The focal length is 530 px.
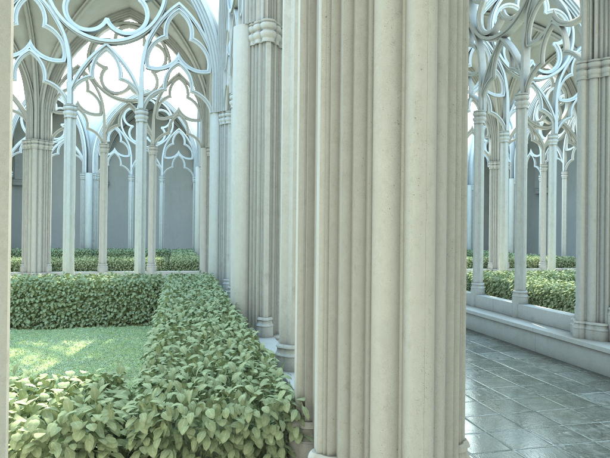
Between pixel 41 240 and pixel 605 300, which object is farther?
pixel 41 240

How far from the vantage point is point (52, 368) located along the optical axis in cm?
630

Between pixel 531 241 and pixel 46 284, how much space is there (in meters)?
25.1

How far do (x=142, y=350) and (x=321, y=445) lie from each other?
5484 mm

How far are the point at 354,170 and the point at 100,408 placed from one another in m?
1.65

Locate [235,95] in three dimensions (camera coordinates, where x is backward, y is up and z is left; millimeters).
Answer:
(-5981, 1507, 793)

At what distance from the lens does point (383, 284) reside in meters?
2.13

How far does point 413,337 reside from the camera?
206 centimetres

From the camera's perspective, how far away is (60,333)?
834cm

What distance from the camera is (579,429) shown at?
473cm

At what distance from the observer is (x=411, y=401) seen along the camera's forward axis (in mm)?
2063

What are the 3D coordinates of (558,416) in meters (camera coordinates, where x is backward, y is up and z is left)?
(-5.06, -1.80, -2.43)

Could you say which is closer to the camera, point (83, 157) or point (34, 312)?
point (34, 312)

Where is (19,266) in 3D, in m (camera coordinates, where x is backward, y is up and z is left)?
(-14.22, -1.02, 7.67)

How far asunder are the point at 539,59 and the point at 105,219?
36.8 ft

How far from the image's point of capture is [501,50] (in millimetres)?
11973

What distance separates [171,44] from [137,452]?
1412 centimetres

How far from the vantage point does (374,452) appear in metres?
2.14

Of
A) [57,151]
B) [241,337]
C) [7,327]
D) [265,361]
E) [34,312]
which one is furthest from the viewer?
[57,151]

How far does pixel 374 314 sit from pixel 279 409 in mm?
864

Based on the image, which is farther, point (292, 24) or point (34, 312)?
point (34, 312)

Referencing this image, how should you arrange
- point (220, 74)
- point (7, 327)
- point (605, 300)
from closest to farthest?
point (7, 327) → point (605, 300) → point (220, 74)

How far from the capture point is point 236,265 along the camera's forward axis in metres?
5.94
